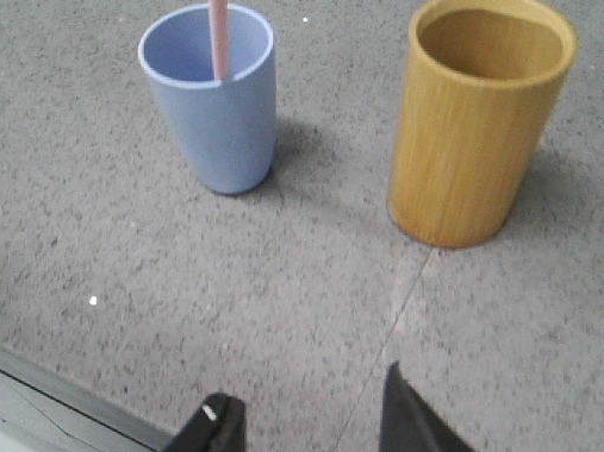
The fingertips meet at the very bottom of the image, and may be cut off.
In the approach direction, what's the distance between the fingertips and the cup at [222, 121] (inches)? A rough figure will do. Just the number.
10
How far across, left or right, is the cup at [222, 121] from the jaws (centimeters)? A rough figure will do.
5 to the left
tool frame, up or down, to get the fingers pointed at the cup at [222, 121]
up
